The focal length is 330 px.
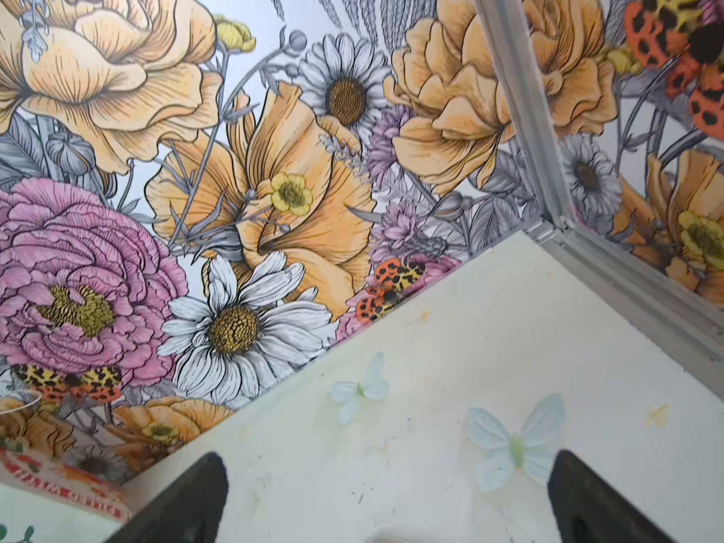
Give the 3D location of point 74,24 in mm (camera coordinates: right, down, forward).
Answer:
(-311, -252, 397)

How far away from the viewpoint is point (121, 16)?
0.40 metres

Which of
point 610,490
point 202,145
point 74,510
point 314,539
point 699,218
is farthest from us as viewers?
point 74,510

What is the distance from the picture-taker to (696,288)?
0.35 m

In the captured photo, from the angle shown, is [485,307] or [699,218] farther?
[485,307]

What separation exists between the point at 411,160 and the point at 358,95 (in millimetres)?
112

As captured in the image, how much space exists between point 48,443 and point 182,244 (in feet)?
1.65

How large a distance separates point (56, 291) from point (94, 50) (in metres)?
0.33

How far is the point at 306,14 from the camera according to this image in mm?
407

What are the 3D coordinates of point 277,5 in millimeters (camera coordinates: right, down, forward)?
(-95, -287, 401)

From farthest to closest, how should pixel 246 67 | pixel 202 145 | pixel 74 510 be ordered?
pixel 74 510
pixel 202 145
pixel 246 67

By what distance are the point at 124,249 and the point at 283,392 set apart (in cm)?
32.6

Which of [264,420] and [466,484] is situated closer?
[466,484]

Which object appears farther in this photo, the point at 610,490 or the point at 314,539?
the point at 314,539

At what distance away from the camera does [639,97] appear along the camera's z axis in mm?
297

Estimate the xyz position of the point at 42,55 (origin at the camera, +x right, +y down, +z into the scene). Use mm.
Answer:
(-353, -226, 407)

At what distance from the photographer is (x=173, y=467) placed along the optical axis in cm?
65.7

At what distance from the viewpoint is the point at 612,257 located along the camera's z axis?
1.420 ft

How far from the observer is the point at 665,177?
31.3cm

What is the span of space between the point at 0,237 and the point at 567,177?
80.8 cm

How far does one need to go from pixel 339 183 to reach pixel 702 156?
0.40 m

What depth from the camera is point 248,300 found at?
0.58 m

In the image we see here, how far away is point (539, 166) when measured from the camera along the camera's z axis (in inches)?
19.29
